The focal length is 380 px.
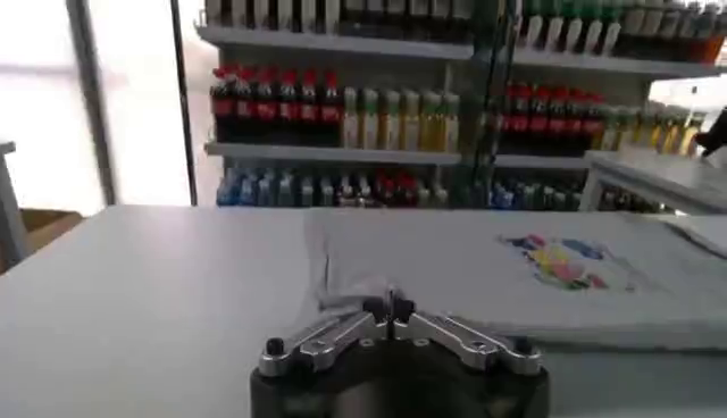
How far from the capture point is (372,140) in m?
1.316

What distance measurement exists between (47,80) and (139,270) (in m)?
1.934

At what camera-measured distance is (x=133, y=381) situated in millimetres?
257

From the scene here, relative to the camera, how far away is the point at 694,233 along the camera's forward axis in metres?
0.584

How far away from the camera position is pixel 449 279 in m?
0.413

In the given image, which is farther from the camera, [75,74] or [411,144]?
[75,74]

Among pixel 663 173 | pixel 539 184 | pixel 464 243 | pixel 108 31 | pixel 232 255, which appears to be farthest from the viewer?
pixel 108 31

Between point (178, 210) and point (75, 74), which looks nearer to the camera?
point (178, 210)

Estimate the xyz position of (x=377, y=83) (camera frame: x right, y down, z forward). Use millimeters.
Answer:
(54, -545, 1565)

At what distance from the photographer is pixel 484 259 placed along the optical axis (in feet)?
1.517

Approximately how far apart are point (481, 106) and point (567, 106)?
15.93 inches

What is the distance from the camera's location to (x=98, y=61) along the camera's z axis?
1.701m

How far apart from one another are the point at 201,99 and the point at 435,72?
1.009 m

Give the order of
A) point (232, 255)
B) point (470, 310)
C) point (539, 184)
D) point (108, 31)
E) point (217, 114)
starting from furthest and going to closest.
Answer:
point (108, 31) > point (539, 184) > point (217, 114) > point (232, 255) > point (470, 310)

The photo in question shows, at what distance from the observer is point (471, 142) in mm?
1283

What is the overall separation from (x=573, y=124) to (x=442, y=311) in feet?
4.302

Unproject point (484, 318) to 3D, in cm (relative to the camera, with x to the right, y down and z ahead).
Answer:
(11.2, 9.8, 35.0)

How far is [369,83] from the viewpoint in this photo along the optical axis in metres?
1.560

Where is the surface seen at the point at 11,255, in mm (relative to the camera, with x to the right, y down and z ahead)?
(-879, 103, 929)

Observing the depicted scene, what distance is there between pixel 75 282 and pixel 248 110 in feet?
3.175

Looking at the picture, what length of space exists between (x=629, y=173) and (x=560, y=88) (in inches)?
23.57

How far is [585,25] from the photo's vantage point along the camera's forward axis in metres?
1.296

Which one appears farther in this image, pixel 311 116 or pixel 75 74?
pixel 75 74
